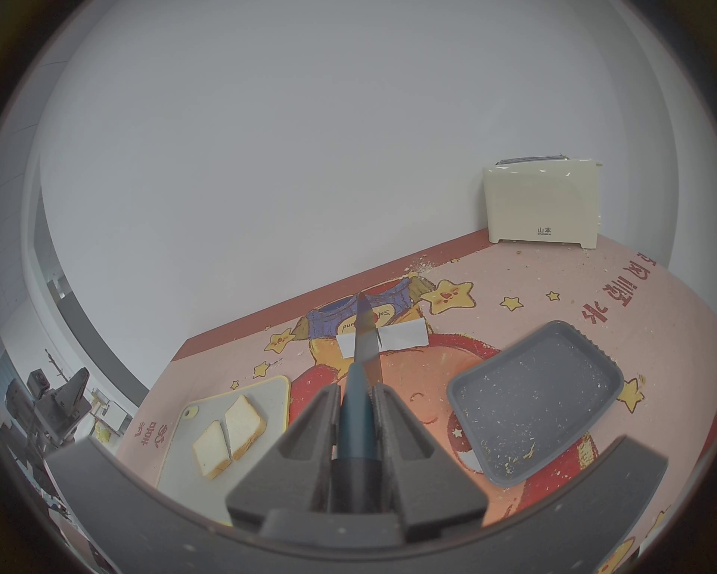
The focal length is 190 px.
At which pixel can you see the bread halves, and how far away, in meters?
[244,426], 0.186 meters

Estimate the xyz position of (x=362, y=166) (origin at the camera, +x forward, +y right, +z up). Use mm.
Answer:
(354, 9, 249)

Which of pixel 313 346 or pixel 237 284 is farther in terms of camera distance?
pixel 237 284

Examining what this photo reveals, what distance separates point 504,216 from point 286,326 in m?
0.50

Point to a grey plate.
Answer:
(534, 400)

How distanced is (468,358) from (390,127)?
42.6 cm

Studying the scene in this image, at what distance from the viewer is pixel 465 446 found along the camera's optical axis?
0.382 ft

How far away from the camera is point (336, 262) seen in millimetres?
453

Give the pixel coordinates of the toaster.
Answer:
[541, 201]

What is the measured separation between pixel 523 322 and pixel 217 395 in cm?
47.3

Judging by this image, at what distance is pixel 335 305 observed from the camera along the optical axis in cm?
38.5

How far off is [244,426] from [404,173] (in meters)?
0.51

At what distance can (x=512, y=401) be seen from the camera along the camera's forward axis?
0.413ft

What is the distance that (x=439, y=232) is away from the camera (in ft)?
1.41

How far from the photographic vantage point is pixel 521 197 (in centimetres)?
26.8

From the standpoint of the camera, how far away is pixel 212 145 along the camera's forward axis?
301mm

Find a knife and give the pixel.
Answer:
[359, 419]

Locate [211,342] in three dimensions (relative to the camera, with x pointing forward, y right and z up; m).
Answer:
(0.456, -0.415, -0.155)

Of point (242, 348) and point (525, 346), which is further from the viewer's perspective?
point (242, 348)

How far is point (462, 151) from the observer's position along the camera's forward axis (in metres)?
0.34

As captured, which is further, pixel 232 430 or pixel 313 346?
pixel 313 346
